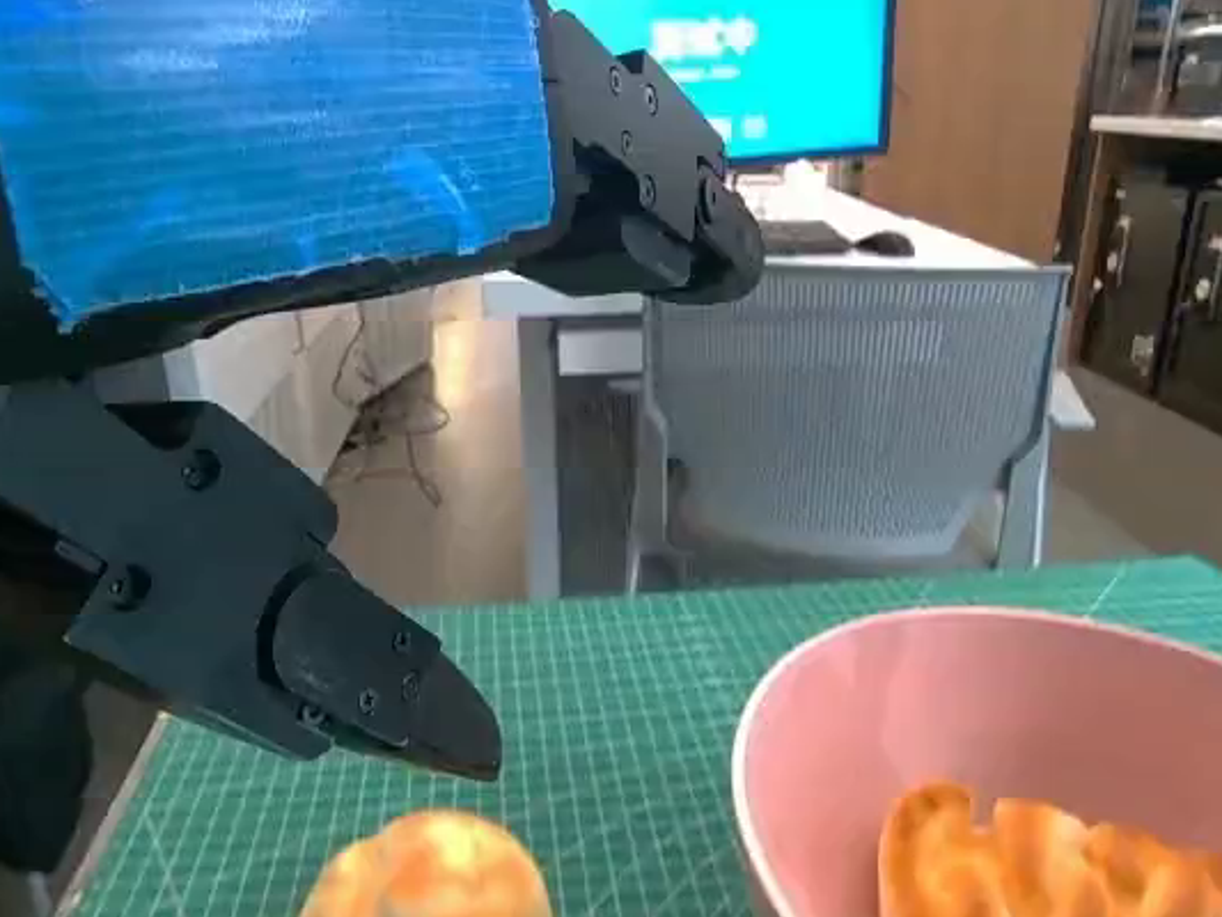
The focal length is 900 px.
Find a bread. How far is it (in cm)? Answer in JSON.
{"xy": [443, 874], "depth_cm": 27.0}
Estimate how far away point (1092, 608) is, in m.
0.492
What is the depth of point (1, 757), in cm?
89.5
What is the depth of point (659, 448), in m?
1.175
